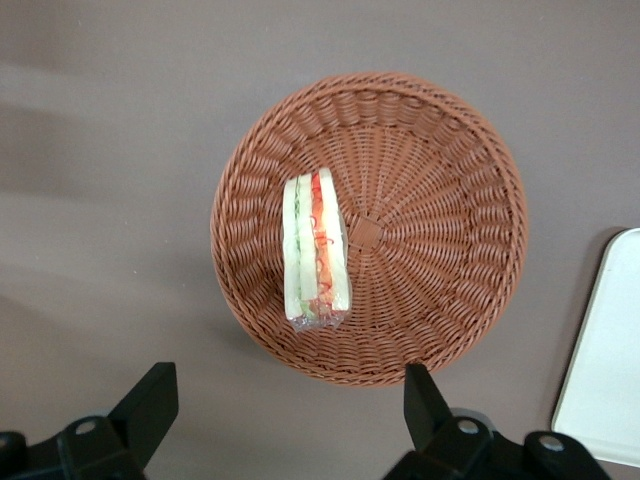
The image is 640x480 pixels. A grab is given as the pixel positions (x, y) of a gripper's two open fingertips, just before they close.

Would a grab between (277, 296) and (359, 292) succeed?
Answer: Yes

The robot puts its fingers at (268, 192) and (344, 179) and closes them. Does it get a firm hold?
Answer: No

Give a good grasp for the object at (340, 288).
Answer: [[269, 272], [361, 252]]

